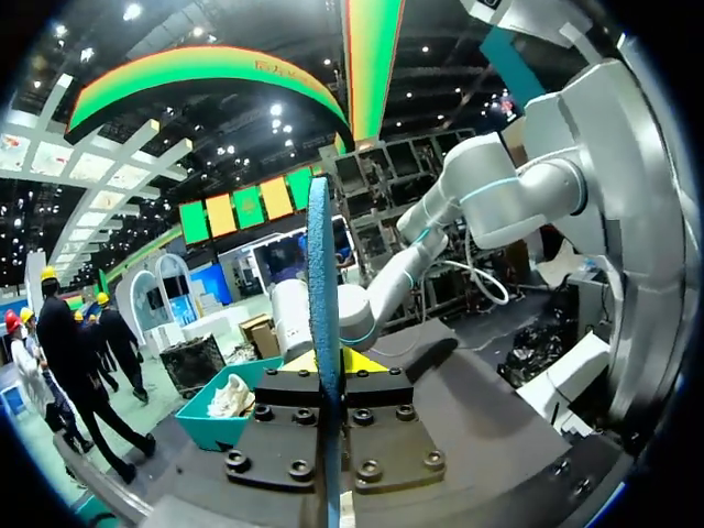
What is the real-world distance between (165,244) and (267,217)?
395.8 centimetres

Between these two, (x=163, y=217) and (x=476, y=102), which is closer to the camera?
(x=476, y=102)

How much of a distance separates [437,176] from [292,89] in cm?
339.6

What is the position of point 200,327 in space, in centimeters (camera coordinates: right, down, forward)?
(-317.3, 142.4, 433.9)

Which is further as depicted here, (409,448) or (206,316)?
(206,316)

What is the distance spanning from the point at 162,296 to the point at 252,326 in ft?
10.273

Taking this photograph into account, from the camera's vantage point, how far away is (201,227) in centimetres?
643.0

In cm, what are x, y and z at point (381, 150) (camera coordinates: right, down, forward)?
(39.3, -118.6, 222.7)

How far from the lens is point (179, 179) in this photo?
497.0cm

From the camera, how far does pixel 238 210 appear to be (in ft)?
22.013

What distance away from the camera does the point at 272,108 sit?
4.455 m

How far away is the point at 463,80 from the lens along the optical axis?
14.503 ft

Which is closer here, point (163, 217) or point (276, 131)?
point (276, 131)

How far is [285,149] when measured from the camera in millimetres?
6357

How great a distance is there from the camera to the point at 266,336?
2776mm

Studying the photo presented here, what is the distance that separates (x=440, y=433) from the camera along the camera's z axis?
37.4 centimetres

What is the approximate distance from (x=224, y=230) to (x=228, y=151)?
249.4 cm

